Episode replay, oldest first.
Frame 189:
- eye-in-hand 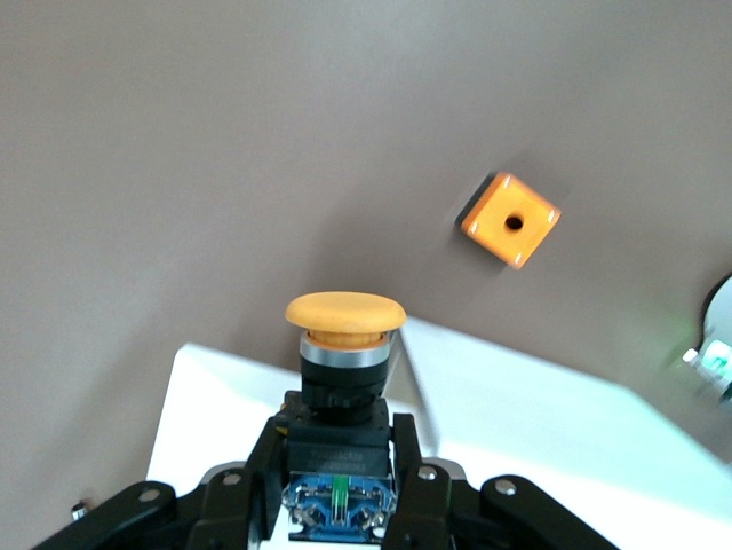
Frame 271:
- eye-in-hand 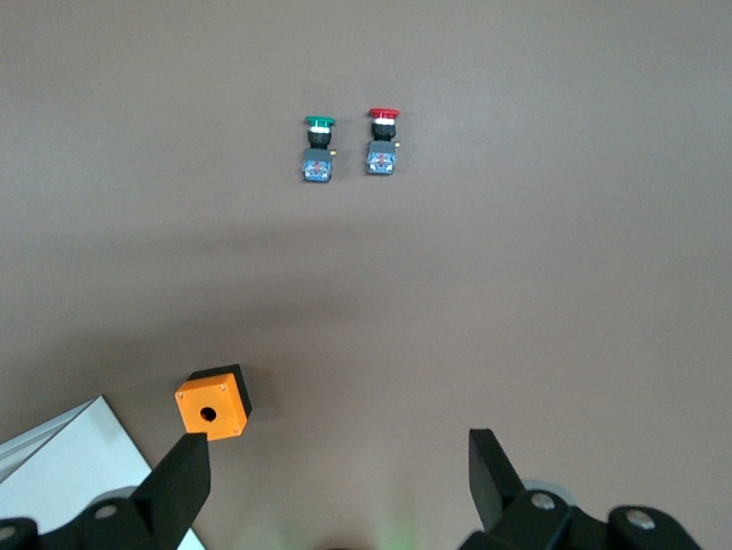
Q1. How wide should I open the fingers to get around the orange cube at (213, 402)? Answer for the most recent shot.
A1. 9.1 centimetres

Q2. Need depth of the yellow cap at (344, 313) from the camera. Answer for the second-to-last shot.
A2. 14.0 centimetres

